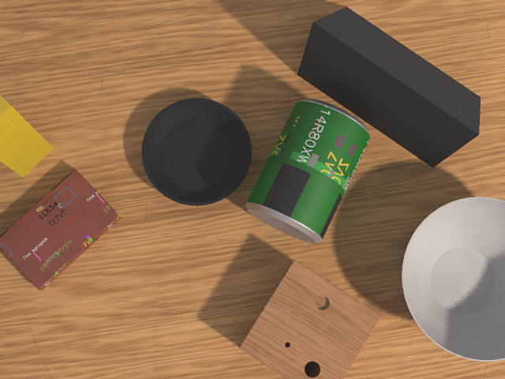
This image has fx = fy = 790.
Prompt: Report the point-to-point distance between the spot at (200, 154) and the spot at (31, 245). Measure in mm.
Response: 173

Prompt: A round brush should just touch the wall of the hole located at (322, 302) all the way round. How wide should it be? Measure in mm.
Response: 12

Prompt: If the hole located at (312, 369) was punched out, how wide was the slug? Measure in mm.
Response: 14

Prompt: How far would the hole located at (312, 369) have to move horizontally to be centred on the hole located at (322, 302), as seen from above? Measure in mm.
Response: 57

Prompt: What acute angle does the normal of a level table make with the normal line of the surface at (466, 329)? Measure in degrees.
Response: 47

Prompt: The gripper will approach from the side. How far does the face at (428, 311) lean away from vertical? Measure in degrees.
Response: 42

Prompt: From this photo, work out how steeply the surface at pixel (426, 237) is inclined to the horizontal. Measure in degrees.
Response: 54

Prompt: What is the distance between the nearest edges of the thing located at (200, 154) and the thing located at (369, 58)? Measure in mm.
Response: 73

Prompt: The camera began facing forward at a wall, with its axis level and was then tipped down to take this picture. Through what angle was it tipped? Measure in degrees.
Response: 81

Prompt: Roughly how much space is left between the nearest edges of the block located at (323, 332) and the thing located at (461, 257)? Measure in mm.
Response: 24

